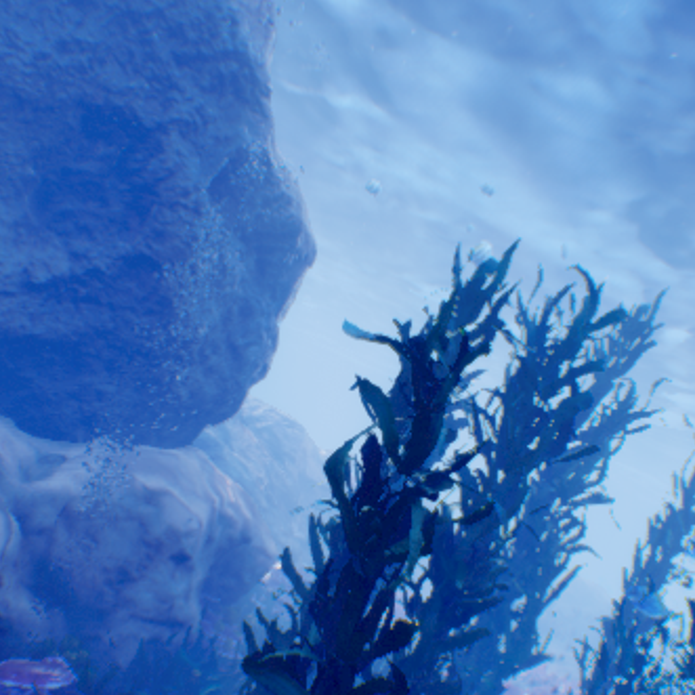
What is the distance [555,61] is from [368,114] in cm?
670

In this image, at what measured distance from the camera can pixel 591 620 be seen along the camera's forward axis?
27.2 metres

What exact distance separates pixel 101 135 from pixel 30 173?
3.48 feet

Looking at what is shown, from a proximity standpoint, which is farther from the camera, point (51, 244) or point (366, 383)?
point (51, 244)

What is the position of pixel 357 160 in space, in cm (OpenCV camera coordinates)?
(36, -588, 2260)

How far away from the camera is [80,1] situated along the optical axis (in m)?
8.74

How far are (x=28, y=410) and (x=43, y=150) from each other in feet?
11.7

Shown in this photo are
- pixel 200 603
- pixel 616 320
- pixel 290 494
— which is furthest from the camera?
pixel 290 494

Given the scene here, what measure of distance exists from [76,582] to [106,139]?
571 centimetres

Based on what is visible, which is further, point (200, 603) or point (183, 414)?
point (183, 414)

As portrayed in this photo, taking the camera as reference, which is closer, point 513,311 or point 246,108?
point 246,108

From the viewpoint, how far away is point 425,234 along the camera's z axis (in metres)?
26.3

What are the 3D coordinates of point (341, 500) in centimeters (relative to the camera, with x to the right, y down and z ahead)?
(-4, 90, 380)

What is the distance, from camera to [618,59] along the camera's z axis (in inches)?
495

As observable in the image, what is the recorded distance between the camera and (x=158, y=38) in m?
9.02

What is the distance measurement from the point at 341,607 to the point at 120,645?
520 centimetres

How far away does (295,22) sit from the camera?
16.5 m

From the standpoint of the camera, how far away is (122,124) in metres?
9.15

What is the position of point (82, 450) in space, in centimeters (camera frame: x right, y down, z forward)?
(-366, 147, 925)

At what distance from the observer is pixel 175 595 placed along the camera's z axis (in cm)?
843

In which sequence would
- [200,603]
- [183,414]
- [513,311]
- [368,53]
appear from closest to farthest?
[200,603]
[183,414]
[368,53]
[513,311]

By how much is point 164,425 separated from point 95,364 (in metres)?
1.60

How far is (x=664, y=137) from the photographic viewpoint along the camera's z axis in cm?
1399
